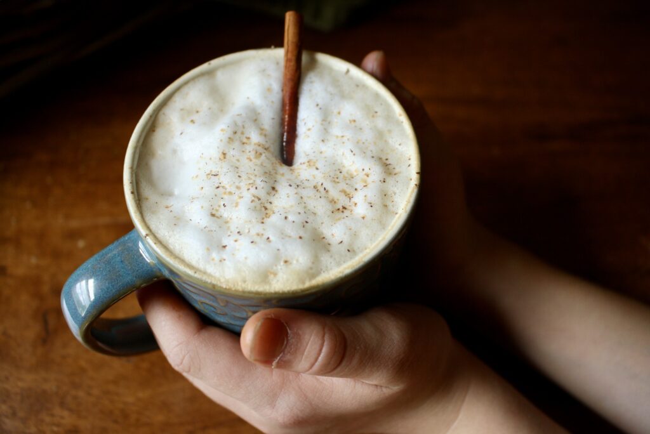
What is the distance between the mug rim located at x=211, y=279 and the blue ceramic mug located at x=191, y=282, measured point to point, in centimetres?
0.8 centimetres
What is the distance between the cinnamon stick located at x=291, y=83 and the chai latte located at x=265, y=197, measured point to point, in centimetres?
4.6 centimetres
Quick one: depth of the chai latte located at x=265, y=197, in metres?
0.279 metres
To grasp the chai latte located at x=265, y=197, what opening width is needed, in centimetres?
9.0 centimetres
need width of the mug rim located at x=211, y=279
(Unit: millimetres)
88 millimetres
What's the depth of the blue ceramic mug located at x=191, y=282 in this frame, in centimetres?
26.3 centimetres
